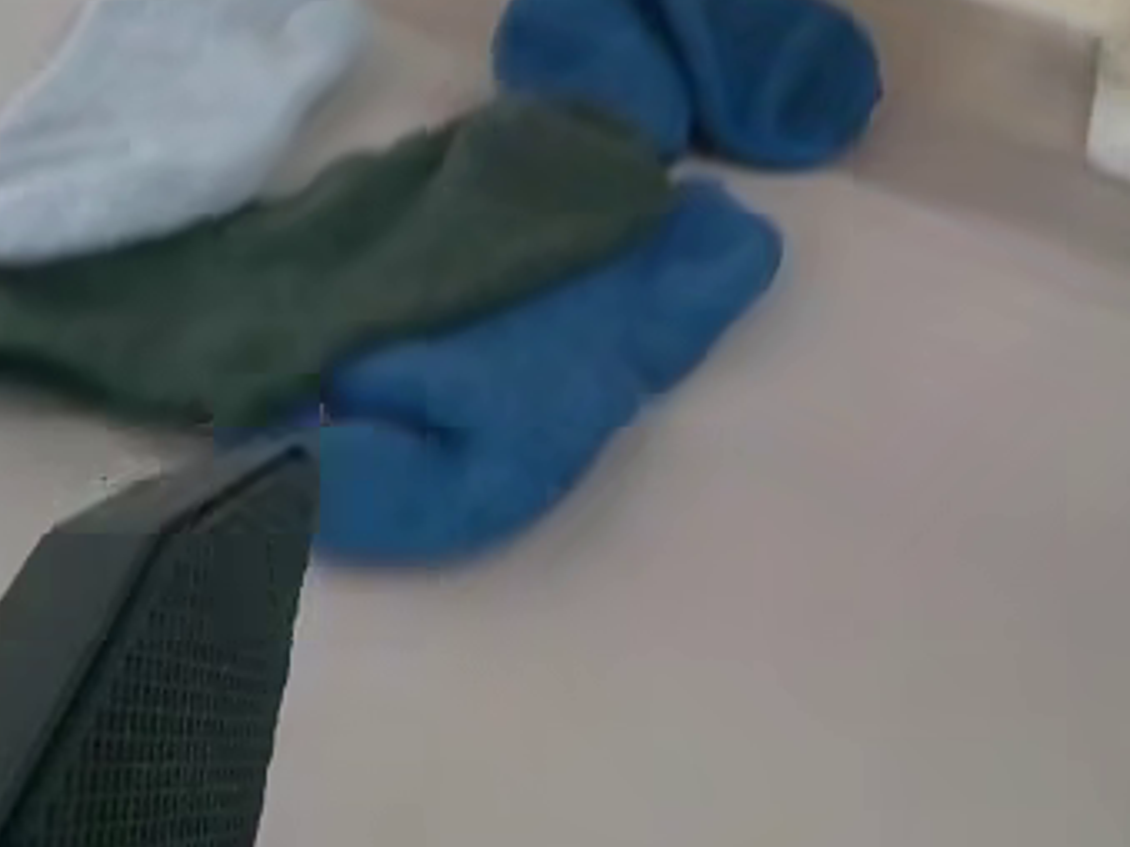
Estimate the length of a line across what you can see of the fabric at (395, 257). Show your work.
True span ≈ 16.5 cm
Endpoints: (18, 379), (663, 172)
Span in pixels = √((663 - 18)² + (379 - 172)²) = 677 px
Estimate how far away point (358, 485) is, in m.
0.253
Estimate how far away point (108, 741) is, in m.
0.066
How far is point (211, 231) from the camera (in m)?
0.308
